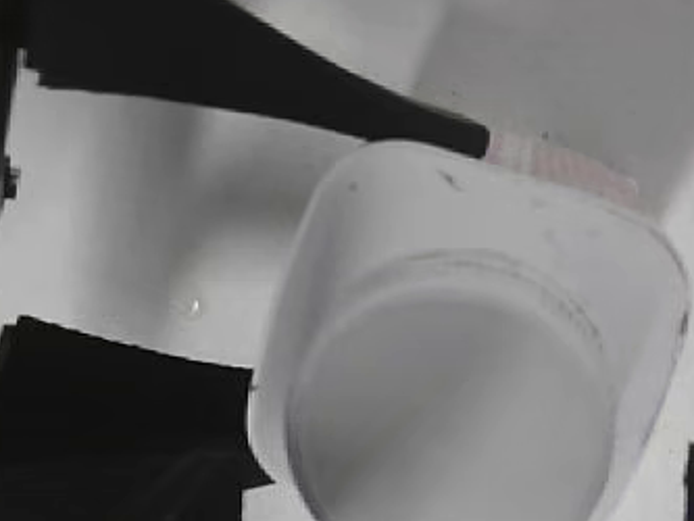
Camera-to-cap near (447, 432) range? approx. 4.6 inches
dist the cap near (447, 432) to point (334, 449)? approx. 0.5 inches
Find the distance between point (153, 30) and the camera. approx. 5.6 inches
